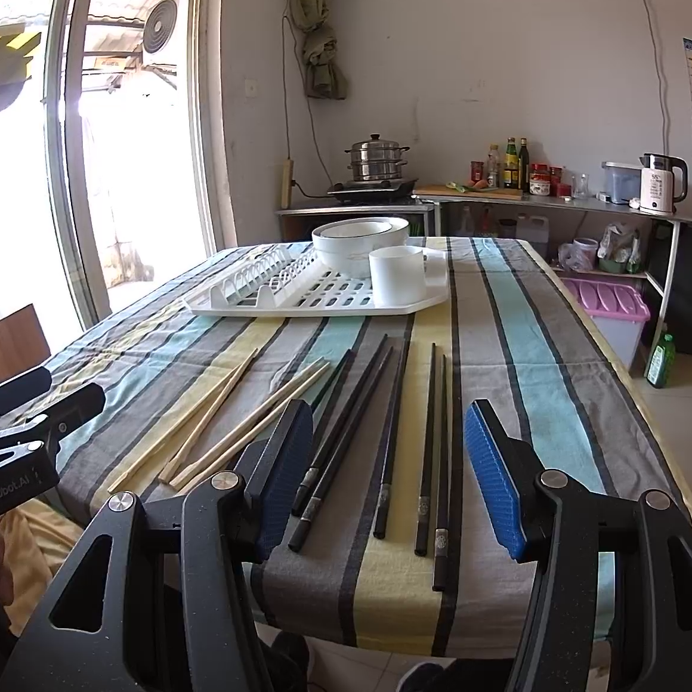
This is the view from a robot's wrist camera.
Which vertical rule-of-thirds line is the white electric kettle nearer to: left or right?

right

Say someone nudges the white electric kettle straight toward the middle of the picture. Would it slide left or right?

left

